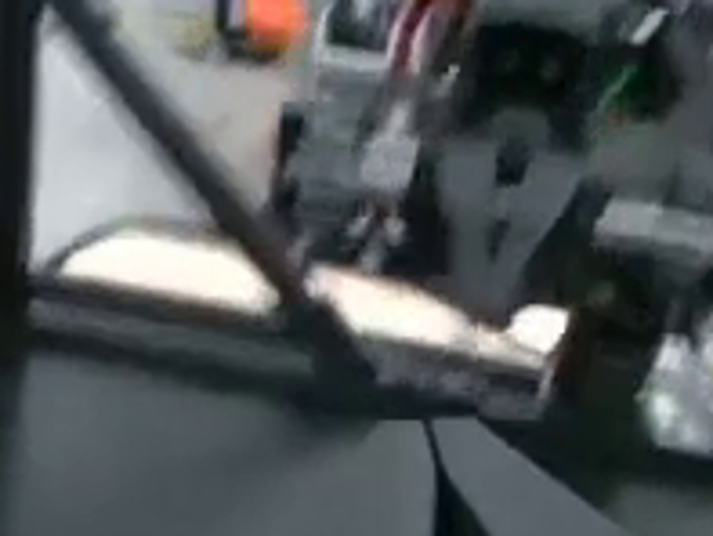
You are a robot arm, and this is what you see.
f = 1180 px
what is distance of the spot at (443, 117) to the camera 462 millimetres
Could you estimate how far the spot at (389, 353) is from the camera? 690 millimetres
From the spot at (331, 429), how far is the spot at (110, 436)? 120 millimetres
